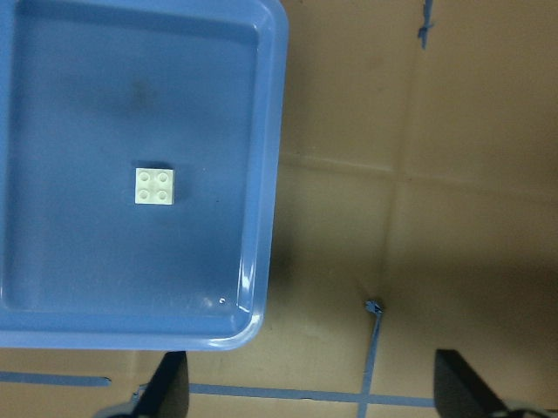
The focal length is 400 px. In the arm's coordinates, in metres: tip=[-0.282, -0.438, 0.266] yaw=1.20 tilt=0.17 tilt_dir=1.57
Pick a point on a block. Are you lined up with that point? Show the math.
Block: at (153, 182)
Spot straight below the gripper: (257, 258)
Offset right in the picture ≈ -0.097 m
Offset up in the picture ≈ 0.075 m
Picture right, in the arm's axes = (cos(yaw), sin(yaw)) = (cos(1.20), sin(1.20)) = (0.362, 0.932)
Picture up, in the arm's axes = (-sin(yaw), cos(yaw)) = (-0.932, 0.362)
Move = offset right · picture right + offset up · picture up = -0.097 · (0.362, 0.932) + 0.075 · (-0.932, 0.362) = (-0.105, -0.063) m
Goal = tip + move = (-0.282, -0.438) + (-0.105, -0.063) = (-0.387, -0.501) m
Distance to move = √((-0.105)² + (-0.063)²) = 0.122 m
Lined up (within 0.02 m)? 0.122 ≥ 0.02, so no
